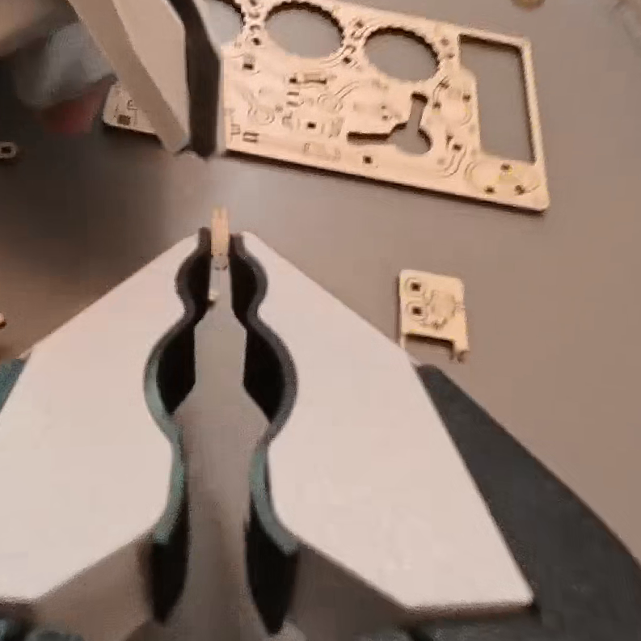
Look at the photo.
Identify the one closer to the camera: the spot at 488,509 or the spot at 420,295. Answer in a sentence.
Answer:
The closer one is the spot at 488,509.
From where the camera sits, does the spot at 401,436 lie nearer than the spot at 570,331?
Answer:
yep
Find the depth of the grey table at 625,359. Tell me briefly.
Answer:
Approximately 9.2 inches.
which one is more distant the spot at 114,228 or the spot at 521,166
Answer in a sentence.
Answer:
The spot at 521,166 is more distant.
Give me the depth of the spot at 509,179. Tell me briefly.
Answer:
10.0 inches from the camera.
